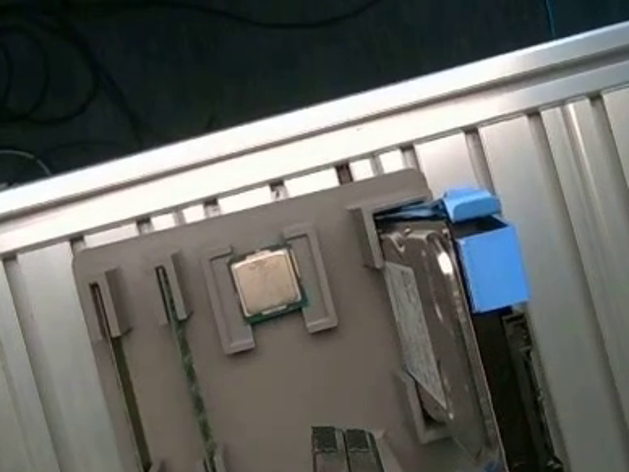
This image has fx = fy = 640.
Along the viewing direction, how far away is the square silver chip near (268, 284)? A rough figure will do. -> ~35 centimetres
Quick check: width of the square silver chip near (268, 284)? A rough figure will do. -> ~3 centimetres
